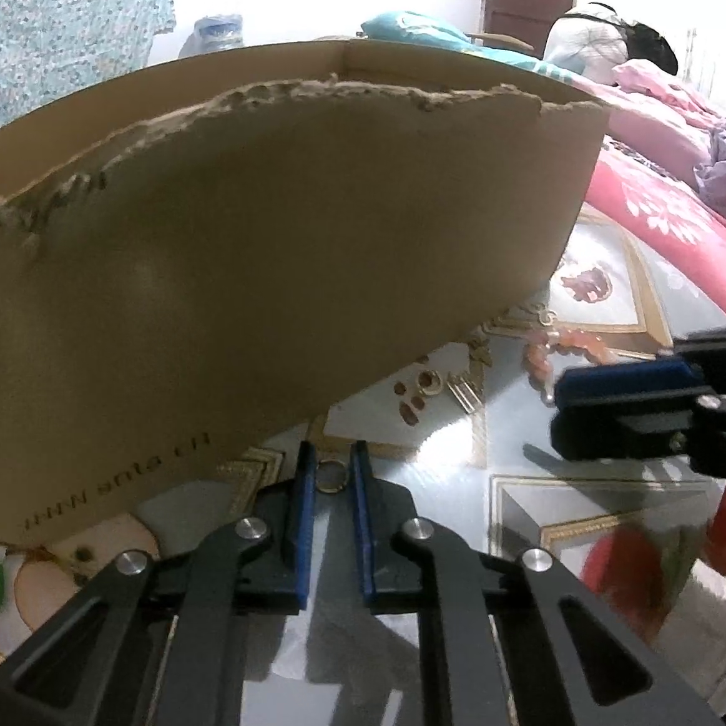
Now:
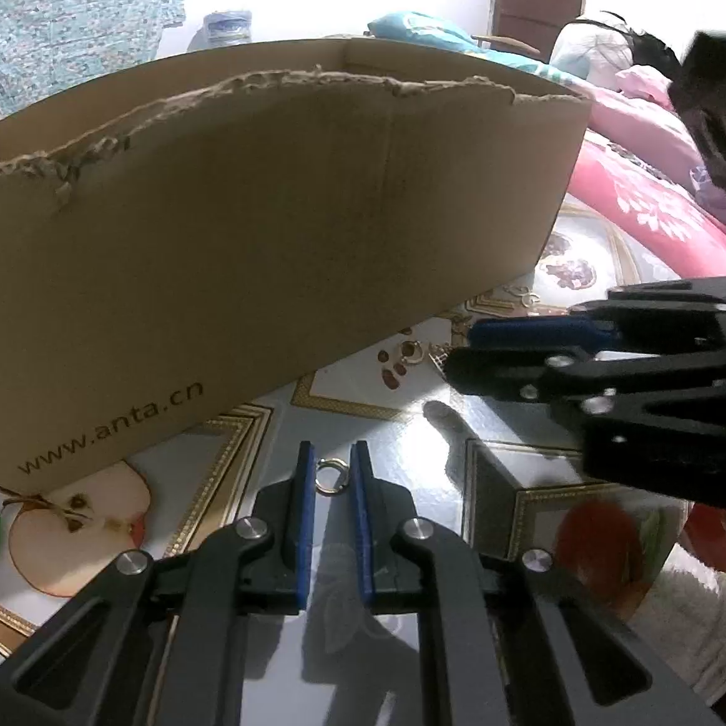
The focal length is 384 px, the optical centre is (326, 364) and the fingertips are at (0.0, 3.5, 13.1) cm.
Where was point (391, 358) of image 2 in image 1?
[408, 391]
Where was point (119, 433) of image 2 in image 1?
[122, 487]
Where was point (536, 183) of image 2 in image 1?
[557, 195]
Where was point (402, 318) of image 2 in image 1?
[417, 346]
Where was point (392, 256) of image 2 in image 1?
[410, 285]
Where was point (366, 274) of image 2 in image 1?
[383, 307]
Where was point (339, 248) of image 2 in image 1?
[355, 281]
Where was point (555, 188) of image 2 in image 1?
[574, 199]
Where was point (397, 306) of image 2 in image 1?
[412, 334]
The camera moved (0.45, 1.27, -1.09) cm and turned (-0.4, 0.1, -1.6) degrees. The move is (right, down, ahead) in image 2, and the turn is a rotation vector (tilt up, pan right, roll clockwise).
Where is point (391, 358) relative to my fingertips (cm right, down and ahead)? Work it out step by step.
In image 1: (408, 391)
Lens distortion: small
With the camera's turn undone = (408, 391) rotated by (0.4, -0.1, 1.6) degrees = (407, 391)
Parallax in y = 391 - 358 = 33 px
Pixels from centre = 391 - 364 = 27 px
Depth = (focal length * move down - pixels from centre * move ahead) / parallax = (384 * 1.27 - 27 * (-1.09)) / 33 = (487.68 - (-29.43)) / 33 = 517.11 / 33 = 15.7 cm
Right of the camera = (x - centre x) * depth / focal length = (391 - 326) * 15.7 / 384 = 2.7 cm
Down from the camera = (y - centre y) * depth / focal length = (358 - 364) * 15.7 / 384 = -0.2 cm
From the fingertips = (right, down, depth) - fingertips = (2.7, -0.2, 15.7) - (0.0, 3.5, 13.1) = (2.7, -3.7, 2.6) cm
Between the fingers? no
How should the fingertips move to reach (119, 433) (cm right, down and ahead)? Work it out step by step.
In image 1: (122, 487)
Lens distortion: too large to triangulate
Estimated depth ≈ 11.5 cm
Right of the camera ≈ -7.0 cm
Down from the camera ≈ 2.3 cm
From the fingertips = (right, down, depth) - fingertips = (-7.0, 2.3, 11.5) - (0.0, 3.5, 13.1) = (-7.0, -1.2, -1.6) cm
Between the fingers? no
